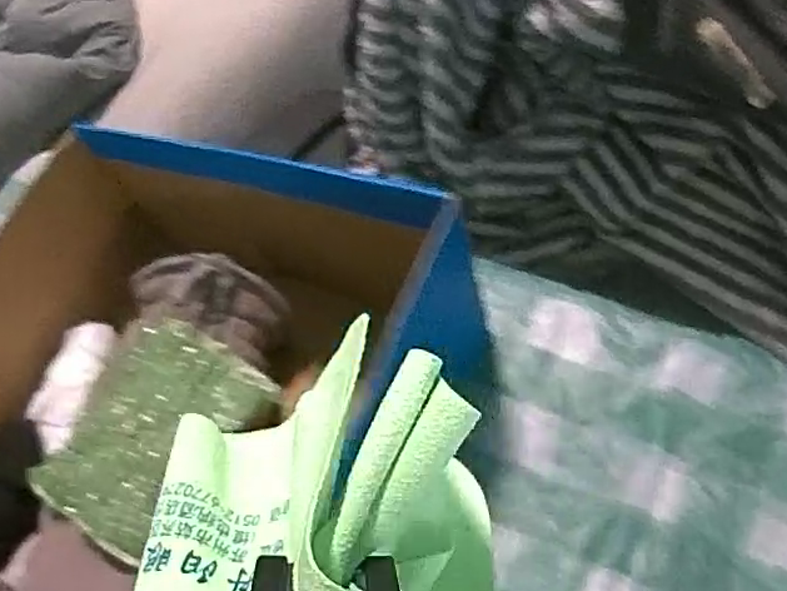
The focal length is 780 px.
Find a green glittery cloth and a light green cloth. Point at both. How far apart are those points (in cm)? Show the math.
Green glittery cloth: at (167, 372), depth ≈ 35.0 cm
Light green cloth: at (397, 490), depth ≈ 13.4 cm
Gap across the image ≈ 8.7 cm
Depth gap = 35.0 − 13.4 = 21.6 cm
Straight-line distance = √(gap across the image² + depth gap²) = √(8.7² + 21.6²) = 23.3 cm
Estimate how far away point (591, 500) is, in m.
0.337
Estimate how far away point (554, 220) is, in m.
0.577
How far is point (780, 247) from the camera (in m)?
0.478
